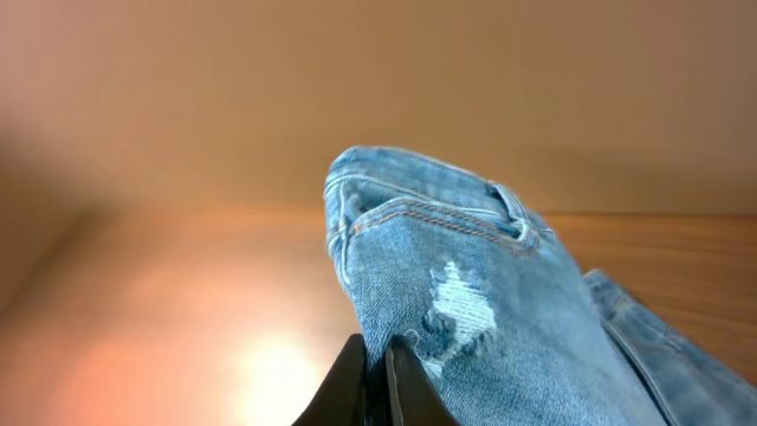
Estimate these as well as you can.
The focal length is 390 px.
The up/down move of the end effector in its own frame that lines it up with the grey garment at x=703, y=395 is 0.17 meters down.
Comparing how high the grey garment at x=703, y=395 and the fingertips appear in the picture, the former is lower.
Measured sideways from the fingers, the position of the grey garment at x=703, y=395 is 0.24 meters right.
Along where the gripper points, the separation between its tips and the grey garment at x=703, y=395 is 0.13 meters.
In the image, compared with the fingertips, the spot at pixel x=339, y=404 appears lower.
